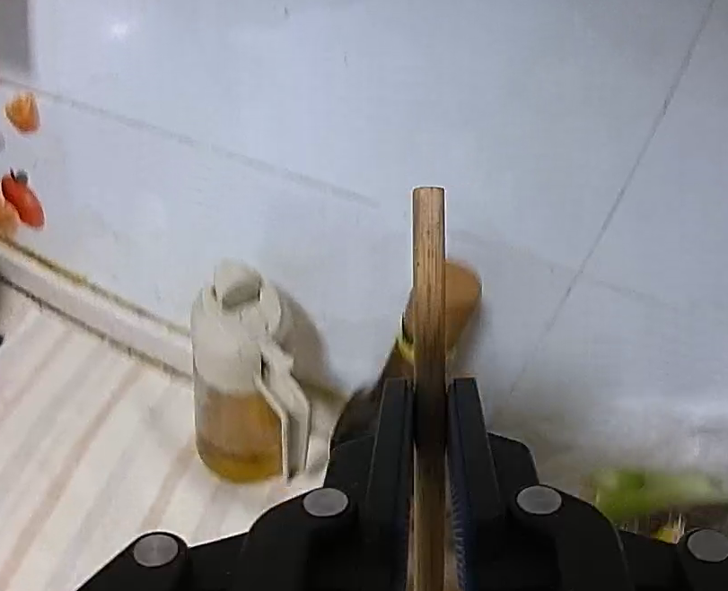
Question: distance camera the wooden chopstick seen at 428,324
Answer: ~13cm

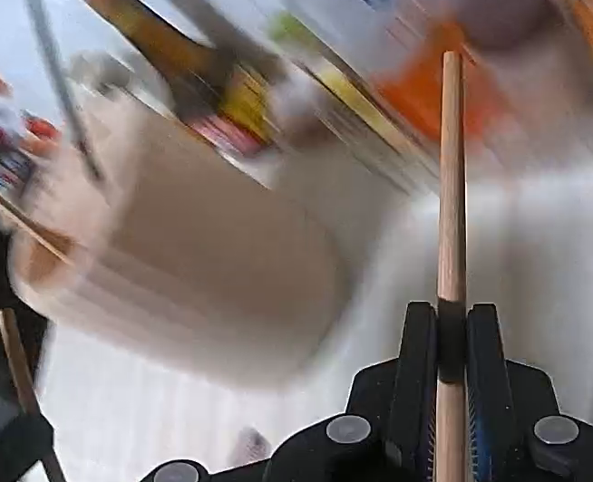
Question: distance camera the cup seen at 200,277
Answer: ~32cm

